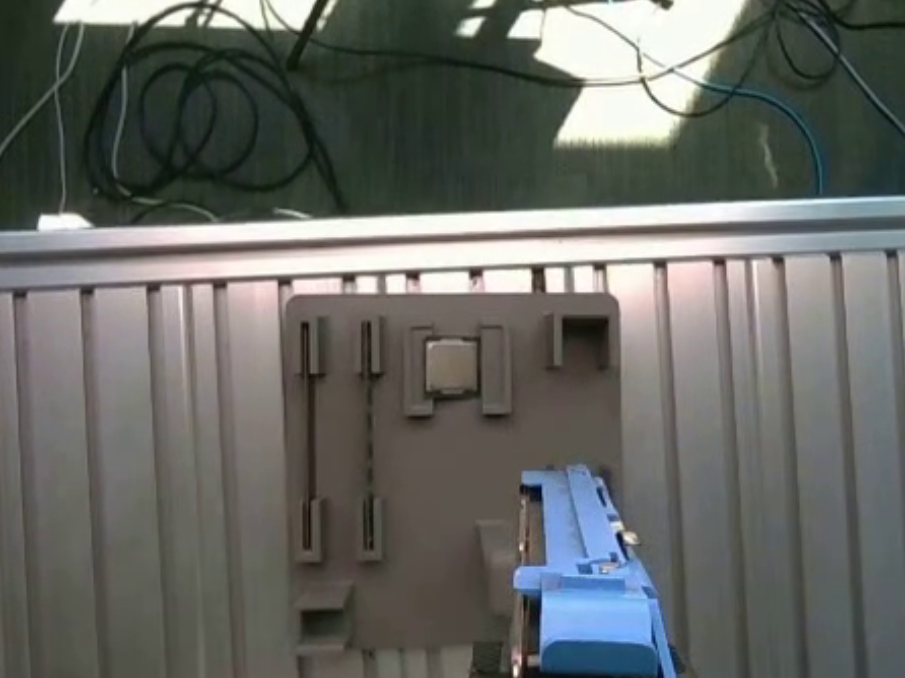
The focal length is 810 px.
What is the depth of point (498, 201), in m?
1.36
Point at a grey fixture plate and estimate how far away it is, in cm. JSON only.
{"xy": [490, 386], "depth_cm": 49.7}
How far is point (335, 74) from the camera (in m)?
1.33
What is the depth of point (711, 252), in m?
0.53
